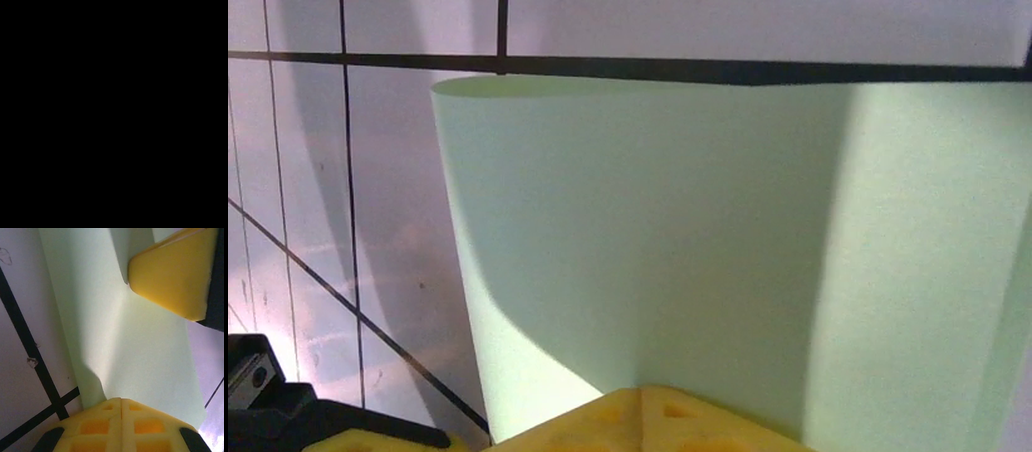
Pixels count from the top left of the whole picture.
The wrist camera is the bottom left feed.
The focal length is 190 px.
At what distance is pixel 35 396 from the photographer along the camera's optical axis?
6.8cm

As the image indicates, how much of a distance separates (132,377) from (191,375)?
7.2cm

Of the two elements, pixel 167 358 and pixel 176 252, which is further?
pixel 167 358

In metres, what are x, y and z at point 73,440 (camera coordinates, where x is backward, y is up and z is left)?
(-0.058, -0.032, 0.012)

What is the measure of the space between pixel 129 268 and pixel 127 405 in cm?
6.4

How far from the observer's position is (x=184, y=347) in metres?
0.138

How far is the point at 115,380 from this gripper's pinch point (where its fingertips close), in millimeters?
14

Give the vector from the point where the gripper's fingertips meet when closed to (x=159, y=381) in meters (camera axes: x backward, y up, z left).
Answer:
(-0.028, 0.007, -0.028)

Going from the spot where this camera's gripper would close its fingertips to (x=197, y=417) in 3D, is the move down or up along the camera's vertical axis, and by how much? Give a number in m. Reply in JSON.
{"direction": "down", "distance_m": 0.037}

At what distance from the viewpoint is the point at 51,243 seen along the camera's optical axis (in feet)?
0.221

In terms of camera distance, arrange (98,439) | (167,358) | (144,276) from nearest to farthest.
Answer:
1. (98,439)
2. (144,276)
3. (167,358)

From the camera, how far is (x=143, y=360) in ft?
0.356

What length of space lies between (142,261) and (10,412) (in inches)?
3.07

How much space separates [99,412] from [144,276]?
0.062 m

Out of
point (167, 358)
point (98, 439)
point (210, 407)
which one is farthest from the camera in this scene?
point (210, 407)

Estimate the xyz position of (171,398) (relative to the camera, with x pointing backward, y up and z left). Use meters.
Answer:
(-0.134, -0.044, -0.044)

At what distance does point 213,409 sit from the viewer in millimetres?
194

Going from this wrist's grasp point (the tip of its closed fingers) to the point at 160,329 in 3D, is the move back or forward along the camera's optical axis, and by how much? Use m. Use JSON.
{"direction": "forward", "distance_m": 0.022}

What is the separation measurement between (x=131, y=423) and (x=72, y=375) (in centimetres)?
3.0

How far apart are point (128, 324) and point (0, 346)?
5.9cm

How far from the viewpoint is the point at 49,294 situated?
0.224 feet

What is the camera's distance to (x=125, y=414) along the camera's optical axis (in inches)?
2.87

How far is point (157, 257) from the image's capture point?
74mm

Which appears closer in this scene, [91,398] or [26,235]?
[26,235]

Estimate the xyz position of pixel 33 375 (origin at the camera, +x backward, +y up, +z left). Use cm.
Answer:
(-6.7, -1.3, 2.8)

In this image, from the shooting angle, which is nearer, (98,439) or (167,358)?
(98,439)

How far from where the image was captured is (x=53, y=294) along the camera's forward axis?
69mm
